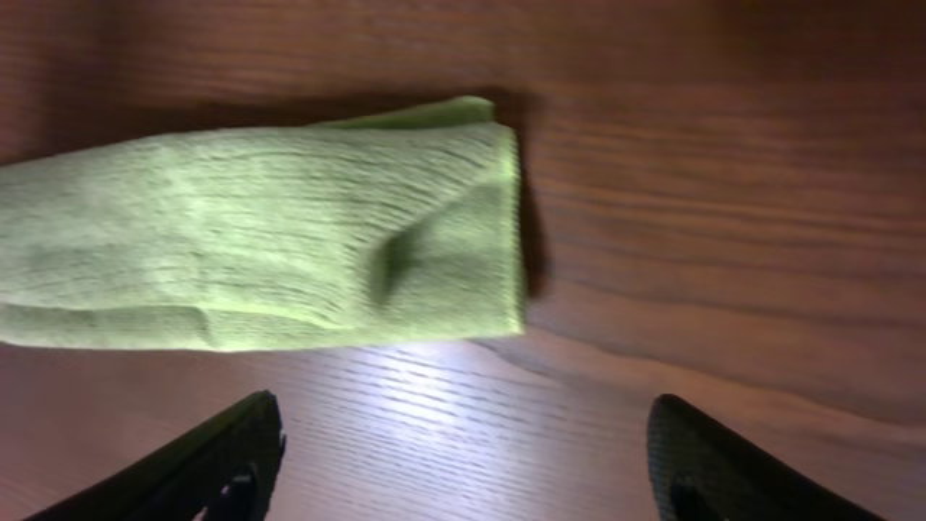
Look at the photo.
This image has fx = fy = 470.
The distance between the lens and the cloth at (239, 239) is 208 mm.
To center on the cloth at (239, 239), the arm must translate left.
